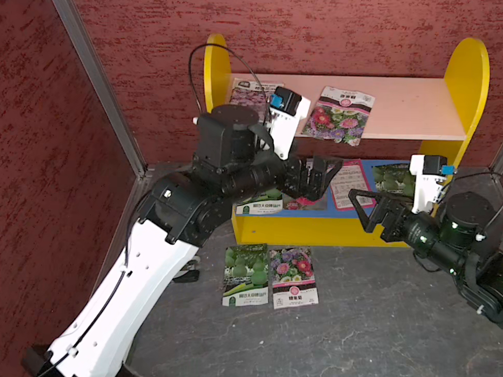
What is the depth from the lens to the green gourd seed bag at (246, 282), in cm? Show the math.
Opposite edges: (223, 282), (268, 282)
True size ≈ 11.7 cm
Apparent size = 268 - 223 = 45 px
Focal length ≈ 370 px
Depth = focal length · true size / apparent size = 370 · 11.7 / 45 = 96.2 cm
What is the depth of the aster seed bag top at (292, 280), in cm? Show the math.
Opposite edges: (271, 283), (314, 276)
True size ≈ 11.4 cm
Apparent size = √((314 - 271)² + (283 - 276)²) = 44 px
Depth = focal length · true size / apparent size = 370 · 11.4 / 44 = 95.9 cm
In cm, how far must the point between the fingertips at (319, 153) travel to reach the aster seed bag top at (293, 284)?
44.8
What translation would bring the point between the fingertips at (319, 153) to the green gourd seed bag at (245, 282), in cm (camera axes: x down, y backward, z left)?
28.8, -34.9, 17.4
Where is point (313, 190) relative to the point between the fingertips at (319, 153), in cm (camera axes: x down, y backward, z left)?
6.3, 8.0, 1.1
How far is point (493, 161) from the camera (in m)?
1.249
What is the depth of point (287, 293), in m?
0.950
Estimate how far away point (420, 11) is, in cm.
87.5
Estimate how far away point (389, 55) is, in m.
0.961
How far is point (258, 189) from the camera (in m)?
0.504
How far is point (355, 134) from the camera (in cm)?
72.1
